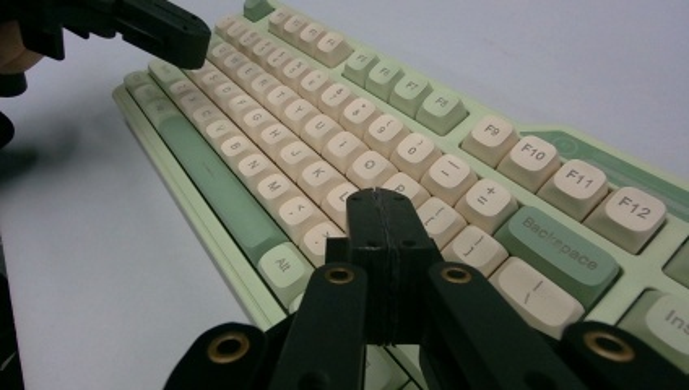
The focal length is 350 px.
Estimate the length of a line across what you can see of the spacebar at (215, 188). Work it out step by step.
True size ≈ 1.8 cm
Endpoints: (204, 198), (233, 174)
Apparent size = sqrt((233 - 204)^2 + (198 - 174)^2) = 38 px
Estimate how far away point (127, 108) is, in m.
0.23
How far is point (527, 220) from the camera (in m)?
0.12
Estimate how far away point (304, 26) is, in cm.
22.8
